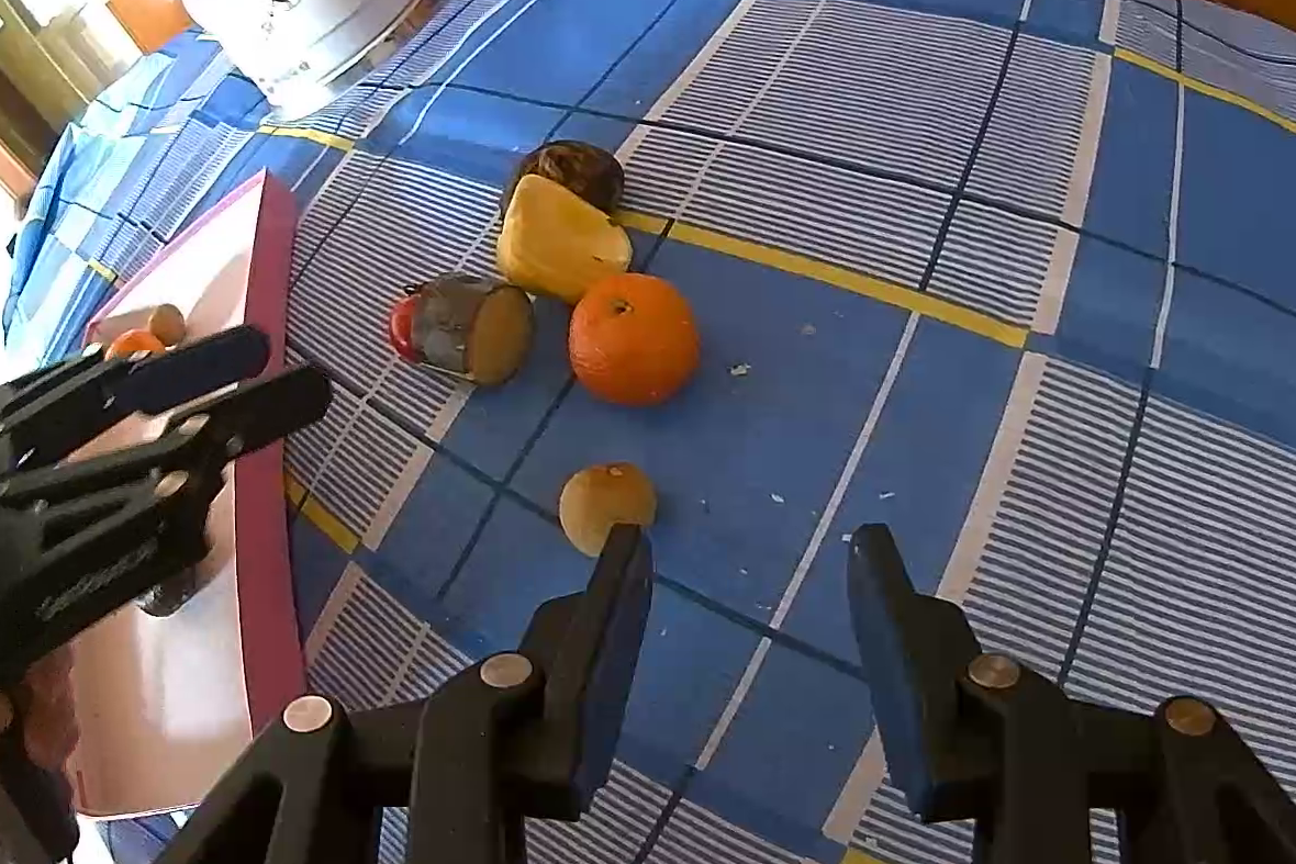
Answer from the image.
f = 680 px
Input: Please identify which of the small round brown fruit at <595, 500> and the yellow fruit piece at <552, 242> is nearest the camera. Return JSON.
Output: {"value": "small round brown fruit"}
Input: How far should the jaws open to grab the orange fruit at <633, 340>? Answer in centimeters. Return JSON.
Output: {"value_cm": 3.8}
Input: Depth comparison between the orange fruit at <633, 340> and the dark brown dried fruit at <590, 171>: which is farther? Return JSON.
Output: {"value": "dark brown dried fruit"}
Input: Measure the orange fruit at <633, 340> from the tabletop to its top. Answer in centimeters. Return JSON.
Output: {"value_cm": 3.1}
